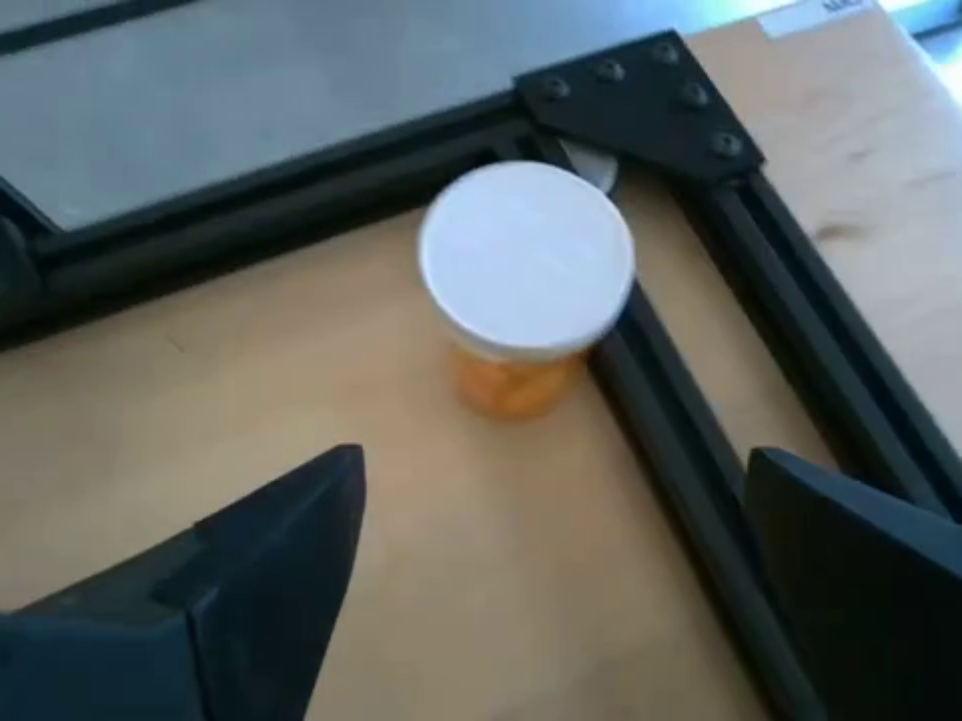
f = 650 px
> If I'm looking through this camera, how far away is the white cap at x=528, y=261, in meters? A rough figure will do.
0.14 m
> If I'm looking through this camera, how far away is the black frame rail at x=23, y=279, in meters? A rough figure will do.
0.17 m
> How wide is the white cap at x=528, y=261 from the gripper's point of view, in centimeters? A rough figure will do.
4 cm
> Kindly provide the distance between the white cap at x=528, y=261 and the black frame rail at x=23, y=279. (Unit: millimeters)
142 mm
